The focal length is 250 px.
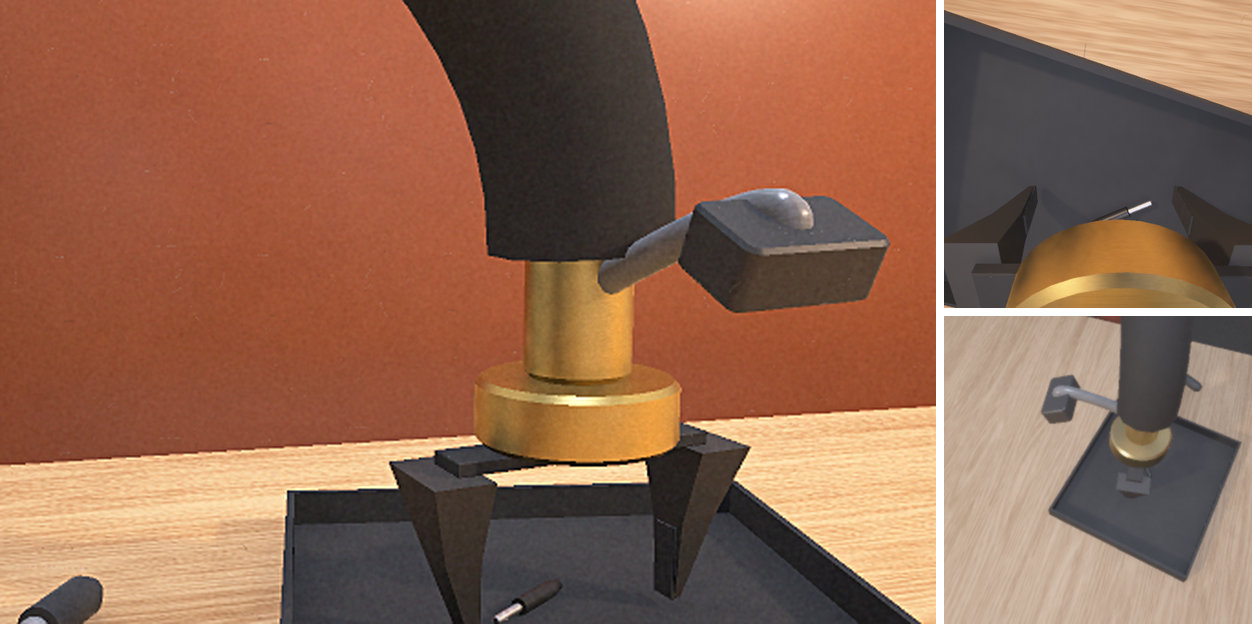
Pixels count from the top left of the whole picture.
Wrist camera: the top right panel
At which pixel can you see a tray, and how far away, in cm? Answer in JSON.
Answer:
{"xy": [1066, 145], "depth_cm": 16.7}

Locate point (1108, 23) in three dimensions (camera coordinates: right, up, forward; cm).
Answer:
(0.5, 7.2, 14.1)

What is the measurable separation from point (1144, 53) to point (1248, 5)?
5.7 centimetres

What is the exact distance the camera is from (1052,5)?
0.136 m

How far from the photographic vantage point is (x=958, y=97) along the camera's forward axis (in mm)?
152

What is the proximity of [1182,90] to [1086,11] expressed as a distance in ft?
0.235

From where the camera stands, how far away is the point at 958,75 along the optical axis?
14.7 cm

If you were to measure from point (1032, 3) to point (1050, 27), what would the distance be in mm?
15

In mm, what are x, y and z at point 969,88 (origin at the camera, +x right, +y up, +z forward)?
(-79, 40, 151)

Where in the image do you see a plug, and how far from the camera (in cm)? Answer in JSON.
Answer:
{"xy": [1124, 211], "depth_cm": 18.2}

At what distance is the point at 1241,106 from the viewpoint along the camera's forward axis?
0.532 feet

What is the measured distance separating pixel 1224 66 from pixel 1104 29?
0.072 metres

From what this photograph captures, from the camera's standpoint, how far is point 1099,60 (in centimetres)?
14.9

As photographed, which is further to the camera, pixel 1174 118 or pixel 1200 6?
pixel 1174 118

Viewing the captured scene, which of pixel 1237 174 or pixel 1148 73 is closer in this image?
pixel 1148 73

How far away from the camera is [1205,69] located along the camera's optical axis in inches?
6.00

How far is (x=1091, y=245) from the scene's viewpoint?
0.080 meters

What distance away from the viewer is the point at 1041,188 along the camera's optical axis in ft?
0.594
